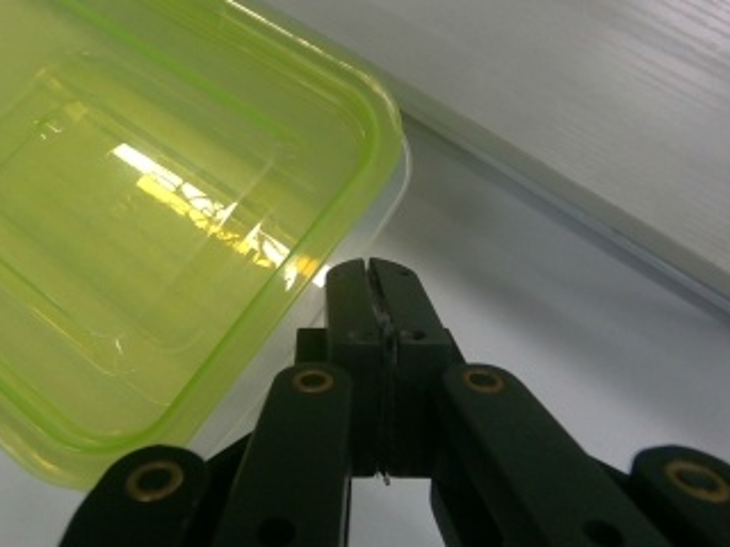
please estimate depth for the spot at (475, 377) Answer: 76mm
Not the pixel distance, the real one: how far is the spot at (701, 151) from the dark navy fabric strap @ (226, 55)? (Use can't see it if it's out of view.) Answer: can't see it
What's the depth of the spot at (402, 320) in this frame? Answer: 86mm
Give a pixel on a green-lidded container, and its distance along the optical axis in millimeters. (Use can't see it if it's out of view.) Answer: (87, 206), 160mm
